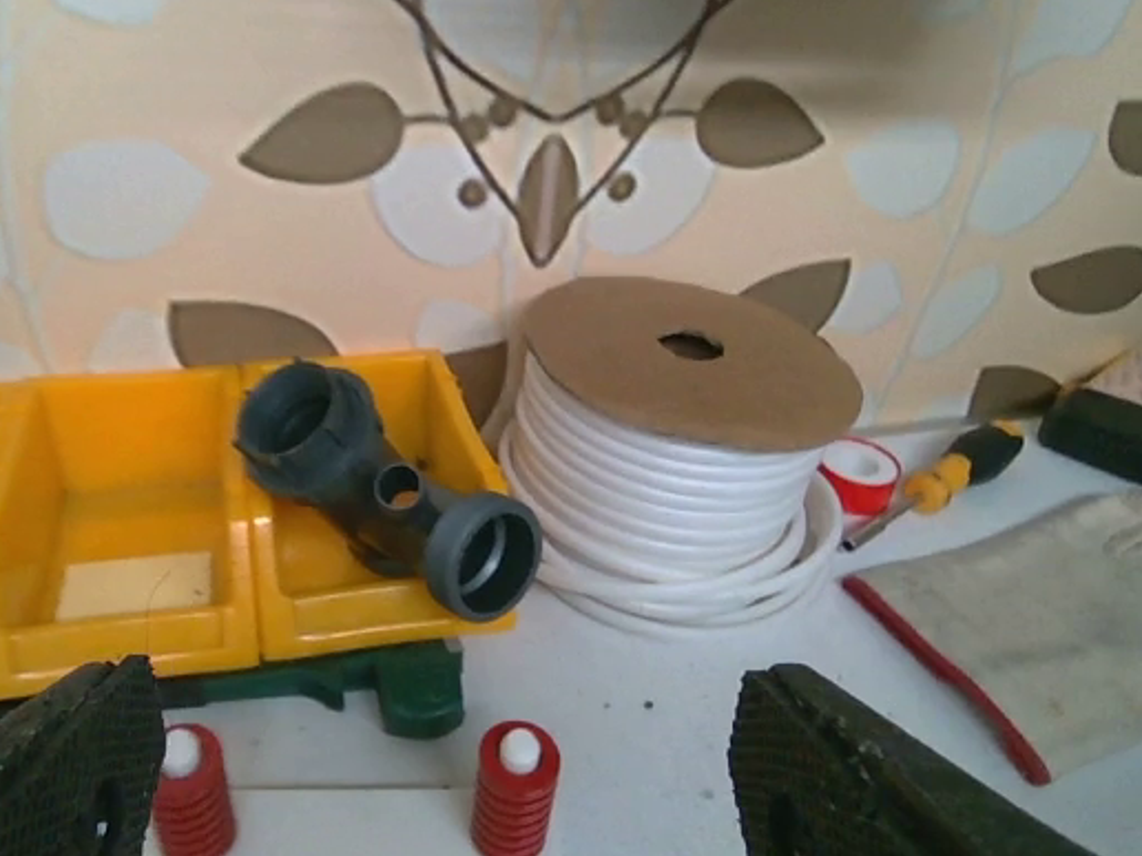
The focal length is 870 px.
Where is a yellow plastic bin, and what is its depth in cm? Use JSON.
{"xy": [109, 545], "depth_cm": 47.5}
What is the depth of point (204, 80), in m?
0.42
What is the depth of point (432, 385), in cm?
50.1
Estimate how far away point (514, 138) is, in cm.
46.6
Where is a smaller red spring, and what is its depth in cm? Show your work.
Location: (512, 799)
Endpoints: (476, 789), (555, 798)
Span in pixels = √((555 - 476)² + (798 - 789)²) = 80 px
Actual span ≈ 2.8 cm
Distance from the camera = focal length × actual span / span in pixels = 870 × 2.8 / 80 = 30.4 cm
